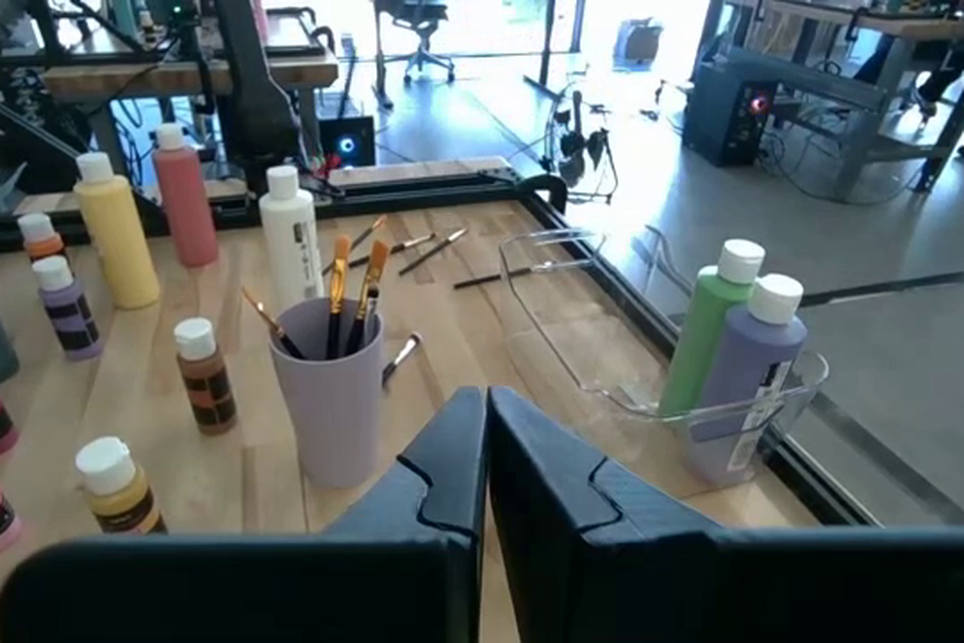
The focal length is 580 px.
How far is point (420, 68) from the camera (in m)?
4.65
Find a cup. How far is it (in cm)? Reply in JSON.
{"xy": [331, 386], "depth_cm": 37.8}
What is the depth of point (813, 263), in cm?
238.1
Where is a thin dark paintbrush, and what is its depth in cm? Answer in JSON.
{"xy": [291, 350], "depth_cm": 40.1}
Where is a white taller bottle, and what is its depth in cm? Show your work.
Pixel: (288, 202)
Edge pixels: (267, 240), (314, 232)
Size in the image = sqrt((314 - 267)^2 + (240 - 232)^2) = 48 px
Physical size ≈ 4.5 cm
Distance = focal length * physical size / size in the image = 580 * 4.5 / 48 = 54.4 cm
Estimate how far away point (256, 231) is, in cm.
78.8
